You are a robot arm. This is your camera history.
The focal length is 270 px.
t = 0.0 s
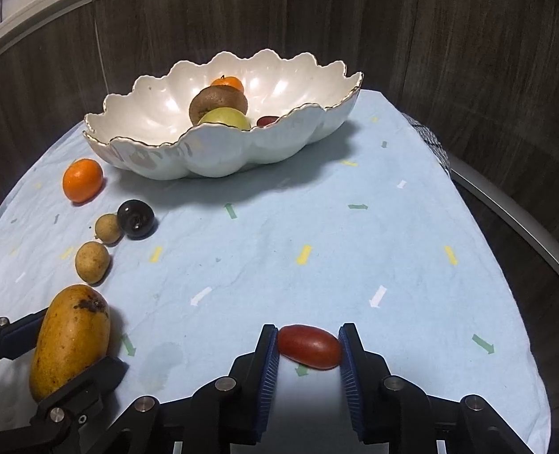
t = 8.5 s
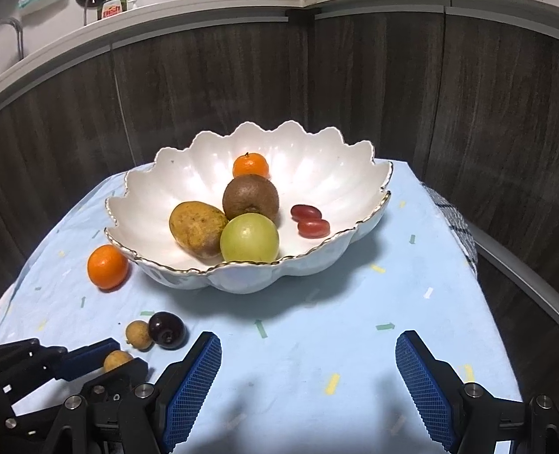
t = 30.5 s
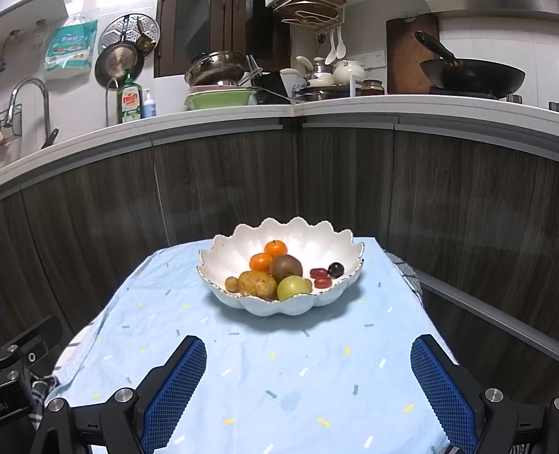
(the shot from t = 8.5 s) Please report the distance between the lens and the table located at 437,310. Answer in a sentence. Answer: The depth is 176 millimetres.
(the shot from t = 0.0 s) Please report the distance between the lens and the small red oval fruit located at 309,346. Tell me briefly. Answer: Maybe 106 millimetres.
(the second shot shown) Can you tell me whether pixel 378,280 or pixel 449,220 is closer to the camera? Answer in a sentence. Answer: The closer one is pixel 378,280.
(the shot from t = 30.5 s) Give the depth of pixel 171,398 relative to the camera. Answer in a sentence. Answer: It's roughly 73 millimetres from the lens.
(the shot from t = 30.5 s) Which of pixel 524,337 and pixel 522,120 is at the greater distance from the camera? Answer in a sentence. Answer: My answer is pixel 524,337.
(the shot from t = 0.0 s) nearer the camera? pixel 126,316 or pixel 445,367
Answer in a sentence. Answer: The closer one is pixel 445,367.
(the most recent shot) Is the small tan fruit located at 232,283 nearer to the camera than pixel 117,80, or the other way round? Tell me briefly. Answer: Closer: the small tan fruit located at 232,283
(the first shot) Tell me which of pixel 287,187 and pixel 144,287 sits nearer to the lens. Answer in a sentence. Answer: Pixel 144,287 is nearer.
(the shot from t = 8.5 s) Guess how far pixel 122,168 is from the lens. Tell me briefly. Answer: About 538 millimetres from the camera.
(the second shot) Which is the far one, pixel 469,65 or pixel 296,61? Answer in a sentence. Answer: It's pixel 296,61.
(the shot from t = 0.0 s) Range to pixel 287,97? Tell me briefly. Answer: Somewhere near 324 millimetres.
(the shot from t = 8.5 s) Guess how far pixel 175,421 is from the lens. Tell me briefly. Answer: 63 millimetres.
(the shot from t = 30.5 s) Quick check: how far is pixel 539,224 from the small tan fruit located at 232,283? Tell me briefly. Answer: 531 millimetres or so.
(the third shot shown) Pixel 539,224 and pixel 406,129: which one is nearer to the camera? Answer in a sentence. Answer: Pixel 539,224 sits closer.
